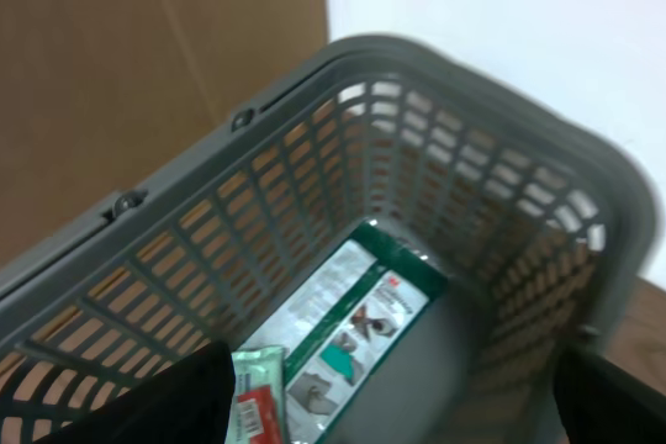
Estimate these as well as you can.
the barcode vert. offset from the tool axis, wrist cam (cm; count up as positive) = -26
measured fingertip distance to the grey basket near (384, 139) (cm) = 37
the barcode forward separation from fingertips along the gripper's axis (cm) = 19
